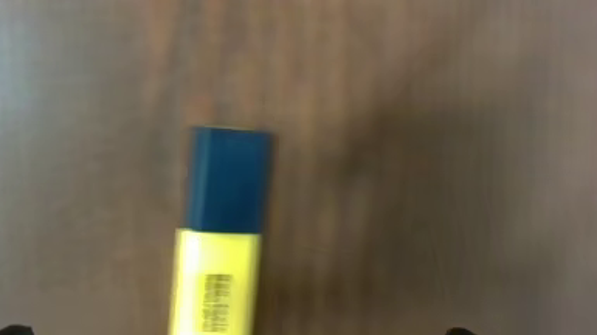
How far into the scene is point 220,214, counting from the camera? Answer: I'd estimate 157 mm.
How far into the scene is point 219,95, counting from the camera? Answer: I'd estimate 169 mm.
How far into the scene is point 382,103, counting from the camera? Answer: I'd estimate 189 mm.
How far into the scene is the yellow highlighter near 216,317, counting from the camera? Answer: I'd estimate 160 mm.
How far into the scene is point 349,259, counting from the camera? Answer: I'd estimate 191 mm.
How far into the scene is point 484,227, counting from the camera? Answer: I'd estimate 209 mm.
